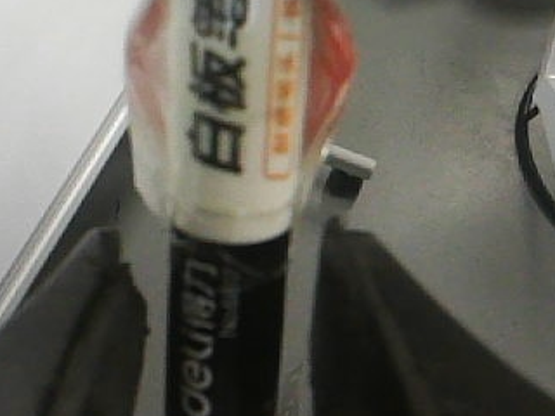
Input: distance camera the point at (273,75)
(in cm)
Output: Close to 8.5 centimetres.
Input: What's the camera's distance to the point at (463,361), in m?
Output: Somewhere near 0.085 metres.
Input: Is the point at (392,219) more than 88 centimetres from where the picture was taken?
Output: yep
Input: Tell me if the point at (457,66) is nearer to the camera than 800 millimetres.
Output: nope
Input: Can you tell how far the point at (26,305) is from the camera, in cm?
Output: Depth: 9.8 centimetres.
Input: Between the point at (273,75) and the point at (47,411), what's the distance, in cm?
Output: Somewhere around 3.8 centimetres.
